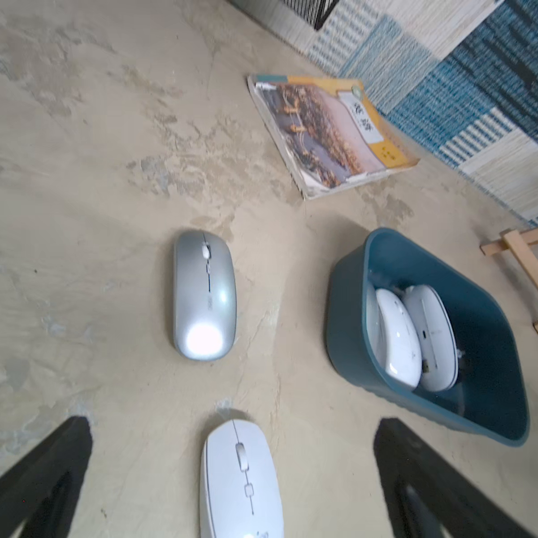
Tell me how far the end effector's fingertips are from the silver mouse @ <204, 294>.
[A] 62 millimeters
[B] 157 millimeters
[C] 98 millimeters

[B] 157 millimeters

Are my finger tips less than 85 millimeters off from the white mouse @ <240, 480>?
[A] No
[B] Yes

[A] No

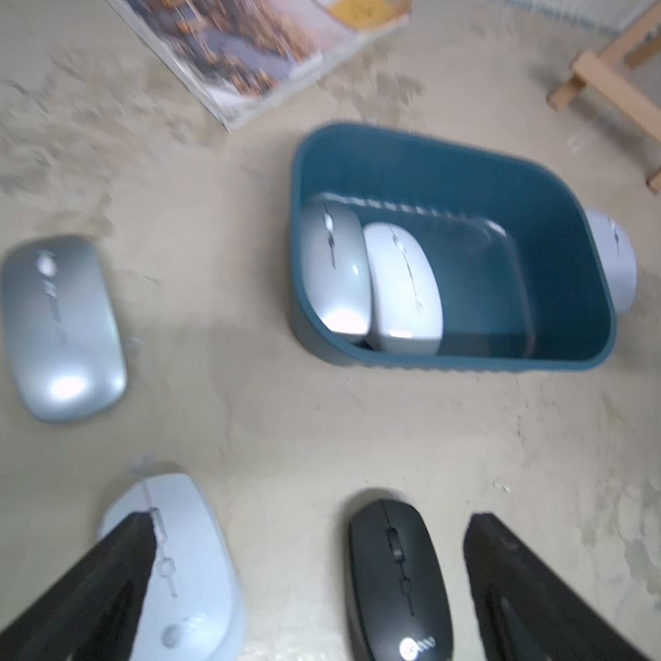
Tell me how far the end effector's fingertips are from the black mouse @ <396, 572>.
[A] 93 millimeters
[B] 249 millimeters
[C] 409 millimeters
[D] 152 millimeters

[D] 152 millimeters

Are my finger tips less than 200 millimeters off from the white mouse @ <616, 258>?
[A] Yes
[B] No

[B] No

